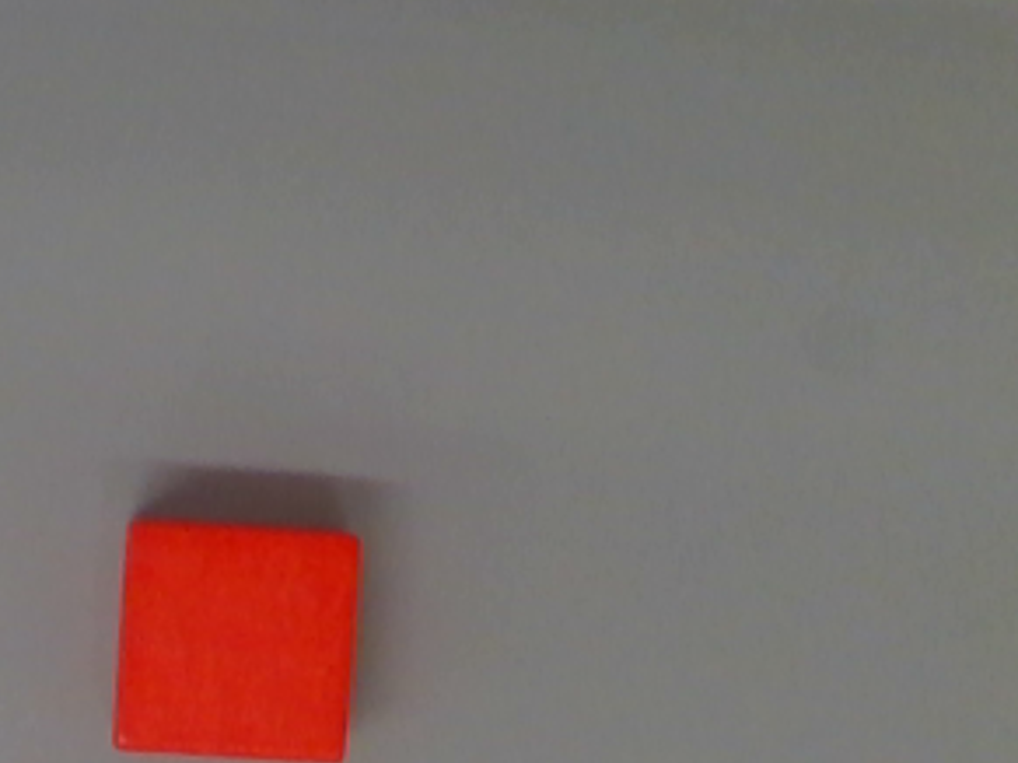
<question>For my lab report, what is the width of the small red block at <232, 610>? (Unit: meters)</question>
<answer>approximately 0.043 meters</answer>
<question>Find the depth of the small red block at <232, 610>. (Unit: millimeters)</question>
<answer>approximately 403 millimeters</answer>
